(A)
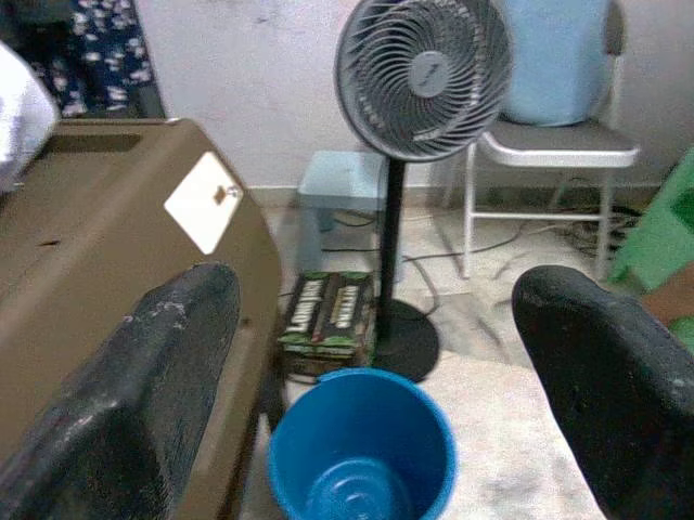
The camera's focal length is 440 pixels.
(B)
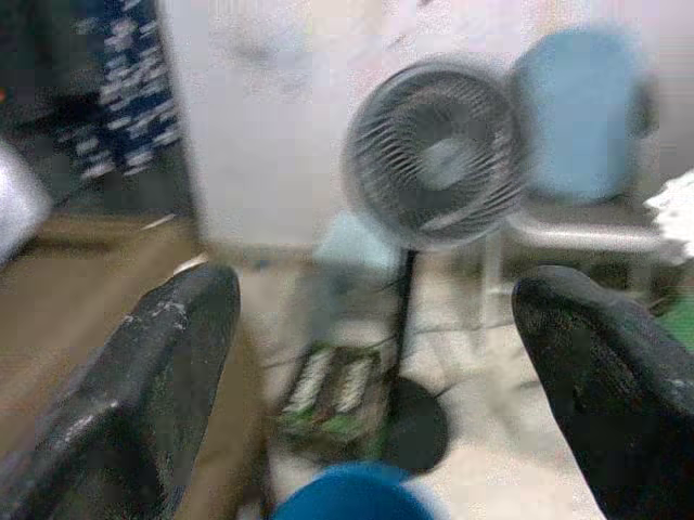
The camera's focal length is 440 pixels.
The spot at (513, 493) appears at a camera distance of 0.86 m.
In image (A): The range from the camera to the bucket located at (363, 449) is 0.82 m.
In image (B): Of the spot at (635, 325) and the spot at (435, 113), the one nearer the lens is the spot at (635, 325).
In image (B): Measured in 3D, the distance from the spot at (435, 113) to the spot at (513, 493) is 0.74 m.
